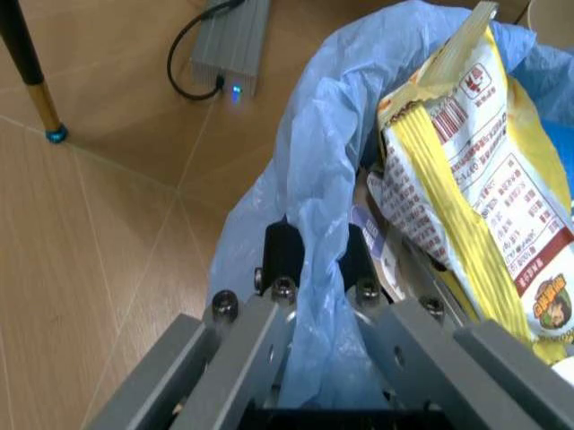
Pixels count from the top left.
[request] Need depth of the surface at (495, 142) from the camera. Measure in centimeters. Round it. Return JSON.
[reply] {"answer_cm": 10}
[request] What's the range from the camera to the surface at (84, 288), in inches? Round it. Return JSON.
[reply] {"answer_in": 18}
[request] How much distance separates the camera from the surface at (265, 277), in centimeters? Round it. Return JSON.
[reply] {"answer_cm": 10}
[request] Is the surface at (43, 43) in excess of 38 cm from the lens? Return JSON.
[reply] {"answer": true}
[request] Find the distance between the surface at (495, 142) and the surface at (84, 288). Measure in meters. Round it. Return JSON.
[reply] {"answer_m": 0.54}
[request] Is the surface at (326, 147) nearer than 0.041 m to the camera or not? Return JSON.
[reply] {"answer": false}
